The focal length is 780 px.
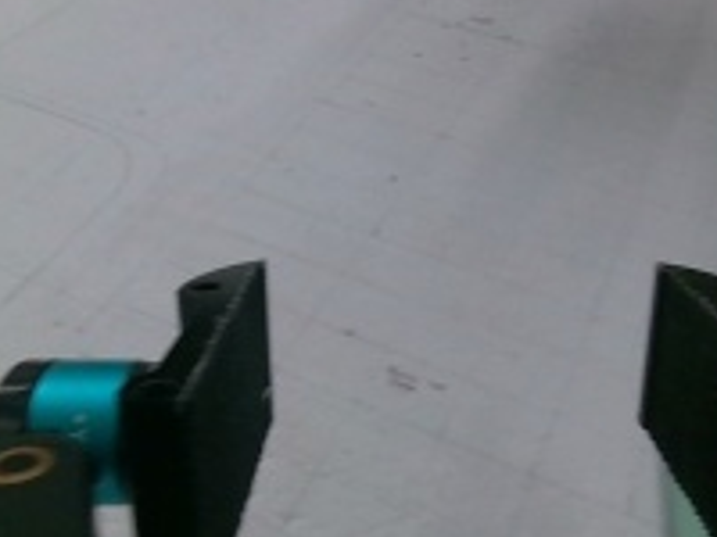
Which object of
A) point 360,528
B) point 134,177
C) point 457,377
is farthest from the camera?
point 134,177

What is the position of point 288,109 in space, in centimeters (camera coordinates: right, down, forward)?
(-2.6, -6.0, 29.4)

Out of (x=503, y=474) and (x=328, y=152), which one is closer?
(x=503, y=474)

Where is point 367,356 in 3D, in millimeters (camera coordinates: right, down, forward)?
(3, 24, 212)

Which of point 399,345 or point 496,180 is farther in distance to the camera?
point 496,180

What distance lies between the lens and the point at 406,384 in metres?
0.206

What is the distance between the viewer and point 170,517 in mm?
73

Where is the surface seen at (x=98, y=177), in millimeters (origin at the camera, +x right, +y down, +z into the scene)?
(-86, -30, 262)

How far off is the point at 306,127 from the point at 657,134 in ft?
0.435

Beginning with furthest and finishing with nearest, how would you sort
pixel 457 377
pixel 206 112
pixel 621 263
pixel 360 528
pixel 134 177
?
pixel 206 112
pixel 134 177
pixel 621 263
pixel 457 377
pixel 360 528

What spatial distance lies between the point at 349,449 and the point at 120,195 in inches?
4.73

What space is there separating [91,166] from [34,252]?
0.141 ft

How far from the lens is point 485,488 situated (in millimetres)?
185

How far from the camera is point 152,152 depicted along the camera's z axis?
0.272 m

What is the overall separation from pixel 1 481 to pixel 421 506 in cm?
12.9

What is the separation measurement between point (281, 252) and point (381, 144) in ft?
0.212

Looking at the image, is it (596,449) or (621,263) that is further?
(621,263)

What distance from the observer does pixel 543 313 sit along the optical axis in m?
0.225

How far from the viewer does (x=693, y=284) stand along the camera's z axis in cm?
9.0

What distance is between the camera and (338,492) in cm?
18.3

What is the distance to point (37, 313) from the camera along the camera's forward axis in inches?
8.63

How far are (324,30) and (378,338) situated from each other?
0.566ft

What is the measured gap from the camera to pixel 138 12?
0.343 m
